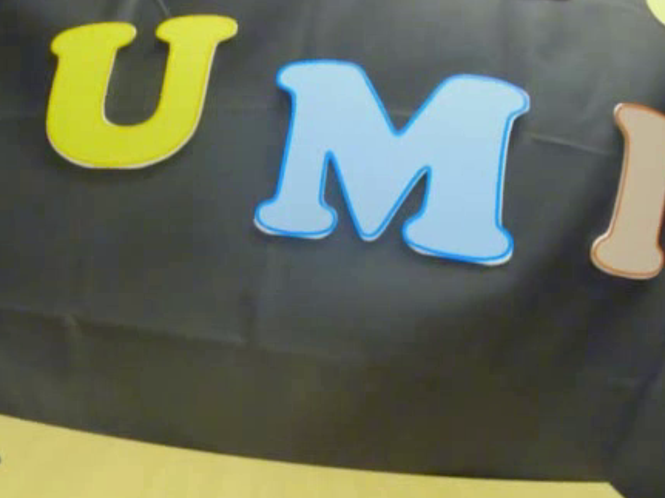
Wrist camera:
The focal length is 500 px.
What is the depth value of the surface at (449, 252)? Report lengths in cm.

approx. 84.3 cm

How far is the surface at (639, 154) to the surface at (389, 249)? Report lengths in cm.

approx. 54.5 cm

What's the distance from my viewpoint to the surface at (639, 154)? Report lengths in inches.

approx. 32.1 in

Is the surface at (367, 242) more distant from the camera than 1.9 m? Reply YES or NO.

NO

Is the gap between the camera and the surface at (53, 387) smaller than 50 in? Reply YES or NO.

YES

